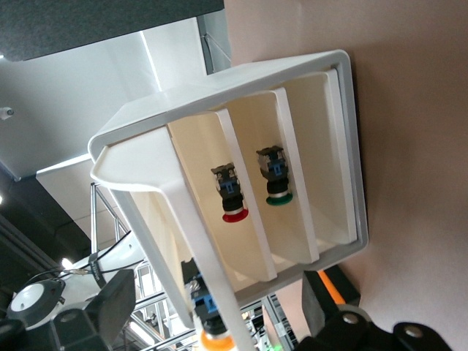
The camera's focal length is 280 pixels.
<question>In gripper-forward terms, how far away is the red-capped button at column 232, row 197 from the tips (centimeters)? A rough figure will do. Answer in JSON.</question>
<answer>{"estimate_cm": 23}</answer>
